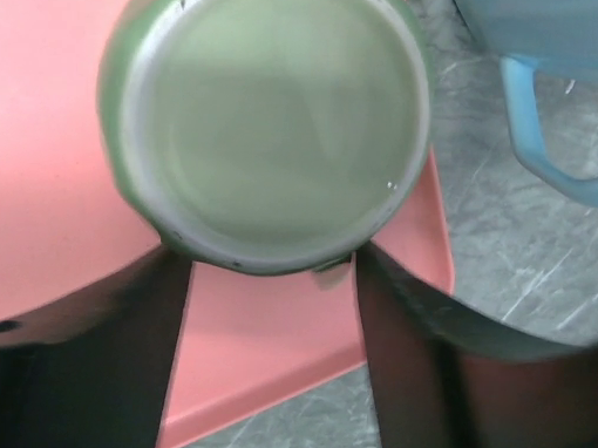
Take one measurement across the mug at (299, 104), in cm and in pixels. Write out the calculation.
Real size ~ 7.5 cm
Edge pixels: (99, 104), (429, 104)
Size in pixels = 429 - 99 = 330 px
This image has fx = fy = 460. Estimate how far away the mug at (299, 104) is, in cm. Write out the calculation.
Depth = focal length * real size / size in pixels = 460 * 7.5 / 330 = 10.5 cm
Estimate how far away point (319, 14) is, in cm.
9.7
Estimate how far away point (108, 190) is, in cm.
18.5
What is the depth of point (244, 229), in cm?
10.7
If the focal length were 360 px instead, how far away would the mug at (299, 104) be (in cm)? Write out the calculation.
Depth = focal length * real size / size in pixels = 360 * 7.5 / 330 = 8.2 cm
